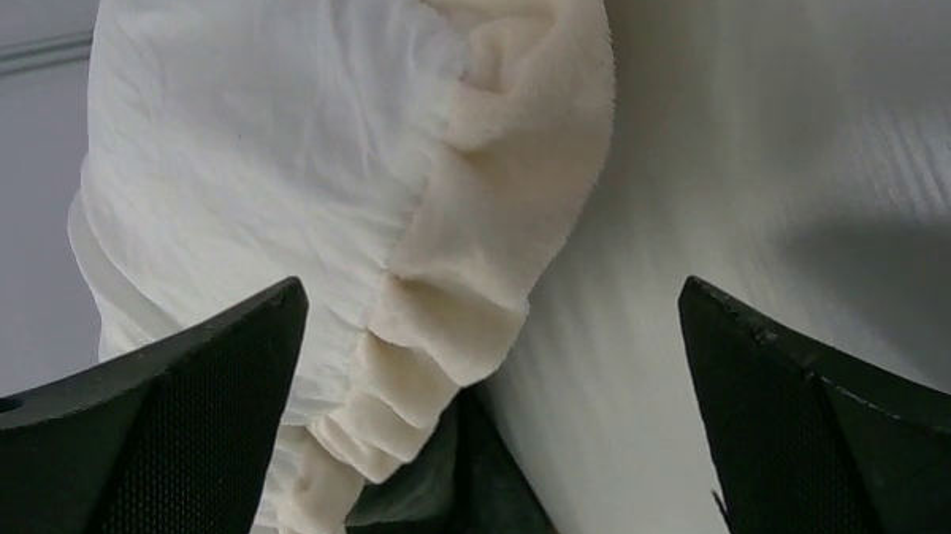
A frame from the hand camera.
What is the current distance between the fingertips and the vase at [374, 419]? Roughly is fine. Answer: not found
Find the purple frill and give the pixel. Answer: not in this picture
